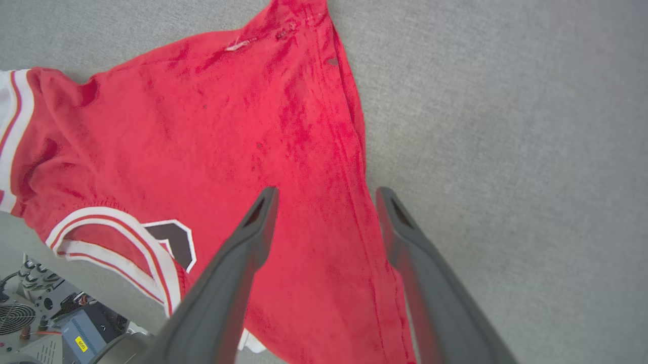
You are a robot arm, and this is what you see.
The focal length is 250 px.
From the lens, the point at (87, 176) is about 21.4 centimetres away.
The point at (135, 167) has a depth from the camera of 20.5 centimetres.
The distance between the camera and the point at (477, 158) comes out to 18.6 centimetres.
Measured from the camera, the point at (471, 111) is 18.9 centimetres away.
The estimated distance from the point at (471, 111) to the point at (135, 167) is 27.8 centimetres.
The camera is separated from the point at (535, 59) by 18.9 centimetres.
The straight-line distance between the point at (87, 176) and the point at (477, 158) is 33.3 centimetres.
